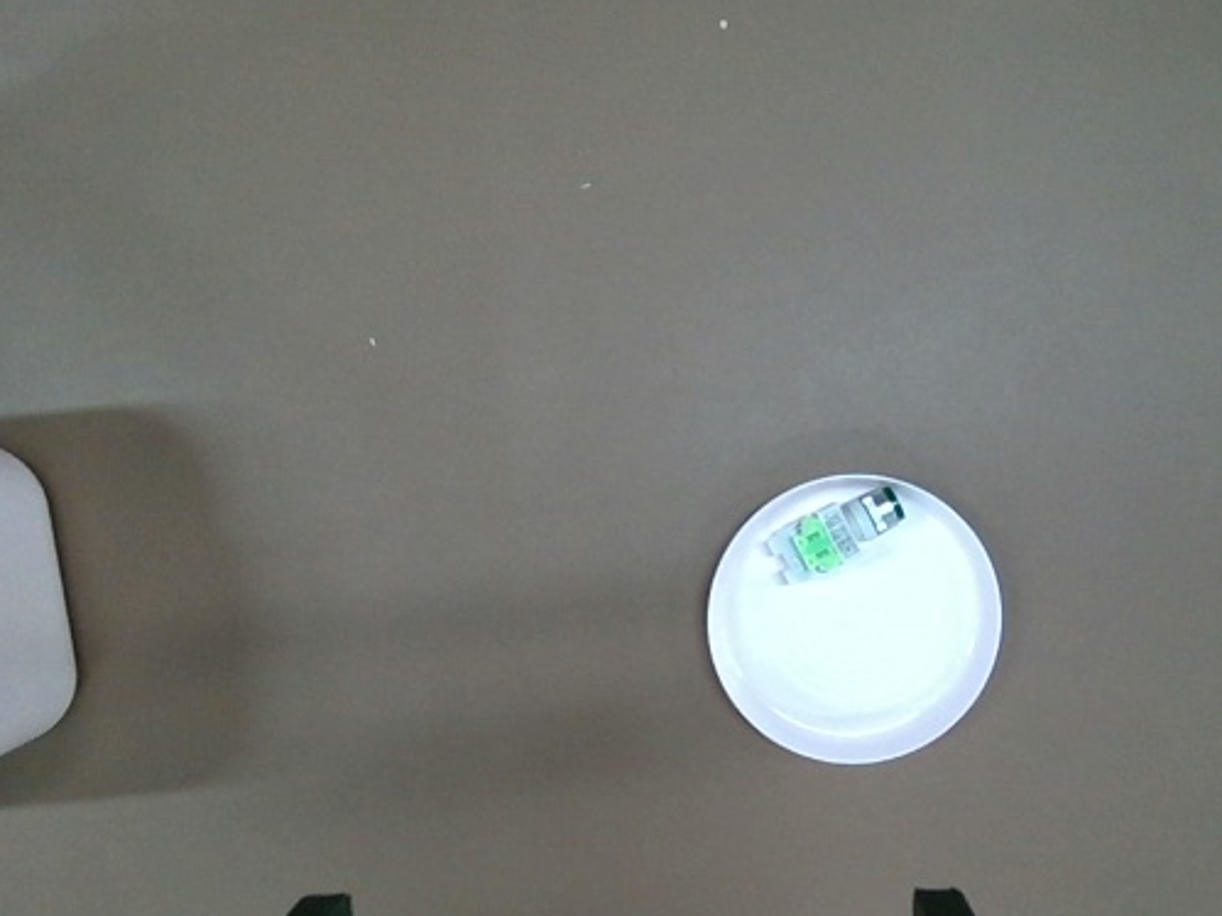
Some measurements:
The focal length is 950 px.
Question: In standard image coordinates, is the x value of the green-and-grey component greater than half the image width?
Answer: Yes.

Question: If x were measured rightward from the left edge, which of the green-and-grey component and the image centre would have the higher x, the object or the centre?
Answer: The object.

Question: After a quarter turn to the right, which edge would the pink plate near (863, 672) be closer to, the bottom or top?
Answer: Bottom.

